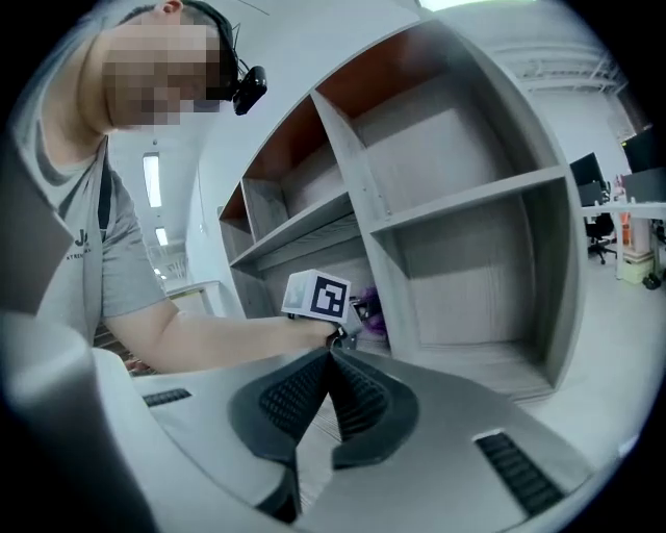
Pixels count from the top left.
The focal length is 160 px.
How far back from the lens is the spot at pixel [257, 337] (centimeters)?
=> Roughly 19.9 cm from the viewpoint.
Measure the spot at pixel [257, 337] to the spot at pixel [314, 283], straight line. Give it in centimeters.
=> Roughly 11.3 cm.
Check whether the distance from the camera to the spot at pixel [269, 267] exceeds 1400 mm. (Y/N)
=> N
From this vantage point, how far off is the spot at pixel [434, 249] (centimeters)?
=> 26.4 cm, roughly.
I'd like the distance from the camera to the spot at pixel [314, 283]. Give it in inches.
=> It's about 8.5 in away.
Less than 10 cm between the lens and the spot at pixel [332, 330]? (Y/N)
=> N
